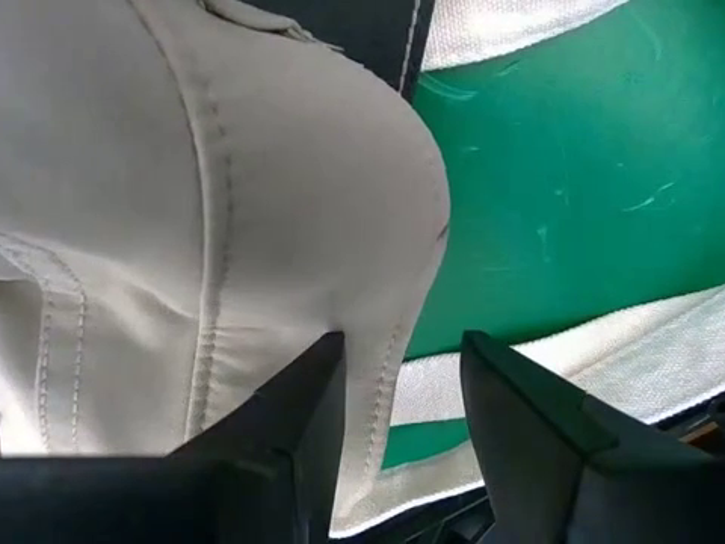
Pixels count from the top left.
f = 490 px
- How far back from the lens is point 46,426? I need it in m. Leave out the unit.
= 0.123
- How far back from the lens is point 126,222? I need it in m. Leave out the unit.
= 0.103
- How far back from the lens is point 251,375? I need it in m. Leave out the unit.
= 0.119
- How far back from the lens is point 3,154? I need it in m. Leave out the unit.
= 0.096
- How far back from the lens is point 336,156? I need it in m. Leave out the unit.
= 0.101
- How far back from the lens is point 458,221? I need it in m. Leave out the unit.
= 0.117
